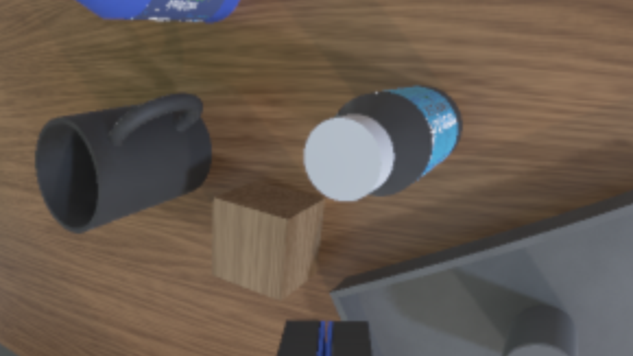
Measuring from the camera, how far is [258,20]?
309 mm

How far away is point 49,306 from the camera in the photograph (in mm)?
508

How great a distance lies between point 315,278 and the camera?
1.084 feet

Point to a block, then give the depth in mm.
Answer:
(267,239), 284 mm

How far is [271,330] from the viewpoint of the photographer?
0.358 m

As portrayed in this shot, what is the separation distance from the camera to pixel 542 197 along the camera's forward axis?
0.253 metres

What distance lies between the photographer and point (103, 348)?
47.2 cm

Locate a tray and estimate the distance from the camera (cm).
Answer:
(612,309), 24.2 cm

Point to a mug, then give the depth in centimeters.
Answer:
(121, 162), 27.4 centimeters

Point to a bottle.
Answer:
(383, 143)

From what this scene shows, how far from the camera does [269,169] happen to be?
1.077 feet

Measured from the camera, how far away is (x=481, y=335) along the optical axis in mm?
282
